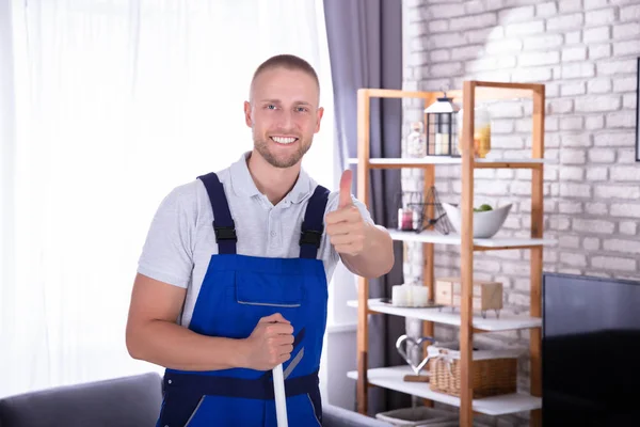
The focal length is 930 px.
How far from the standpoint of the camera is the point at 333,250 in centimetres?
222

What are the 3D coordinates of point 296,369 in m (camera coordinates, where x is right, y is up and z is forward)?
(-0.05, -0.35, 2.09)

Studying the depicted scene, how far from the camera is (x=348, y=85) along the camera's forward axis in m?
4.88

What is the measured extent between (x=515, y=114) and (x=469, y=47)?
50cm

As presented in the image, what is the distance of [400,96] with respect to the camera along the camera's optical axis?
463 centimetres

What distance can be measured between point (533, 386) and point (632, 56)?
1.53 meters

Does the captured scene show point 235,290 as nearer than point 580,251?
Yes

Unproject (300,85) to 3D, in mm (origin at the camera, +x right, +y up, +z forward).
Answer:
(-43, 280, 2043)

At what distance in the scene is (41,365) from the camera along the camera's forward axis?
3.99 meters

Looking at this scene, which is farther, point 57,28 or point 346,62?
point 346,62

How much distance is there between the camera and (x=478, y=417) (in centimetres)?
474

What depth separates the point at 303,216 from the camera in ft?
7.11

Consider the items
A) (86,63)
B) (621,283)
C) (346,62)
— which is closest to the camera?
(621,283)

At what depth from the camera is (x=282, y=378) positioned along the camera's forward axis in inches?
76.0

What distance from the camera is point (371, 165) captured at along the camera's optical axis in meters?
4.67

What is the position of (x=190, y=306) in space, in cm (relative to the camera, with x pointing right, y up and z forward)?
(-29, -21, 205)

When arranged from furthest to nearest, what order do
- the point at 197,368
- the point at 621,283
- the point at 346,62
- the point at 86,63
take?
1. the point at 346,62
2. the point at 86,63
3. the point at 621,283
4. the point at 197,368

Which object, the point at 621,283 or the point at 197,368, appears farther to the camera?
the point at 621,283

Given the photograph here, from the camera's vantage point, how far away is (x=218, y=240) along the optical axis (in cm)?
202

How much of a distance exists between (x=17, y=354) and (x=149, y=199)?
2.94 feet

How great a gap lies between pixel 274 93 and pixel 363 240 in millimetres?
416

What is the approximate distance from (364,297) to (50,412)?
169 cm

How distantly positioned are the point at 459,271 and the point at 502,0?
4.62 feet
